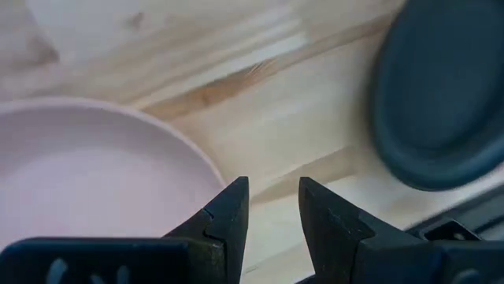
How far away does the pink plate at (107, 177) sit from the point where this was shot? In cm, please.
18.4
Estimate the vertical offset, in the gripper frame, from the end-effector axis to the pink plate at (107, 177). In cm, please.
3.0 down
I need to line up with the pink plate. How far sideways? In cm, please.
11.7 left
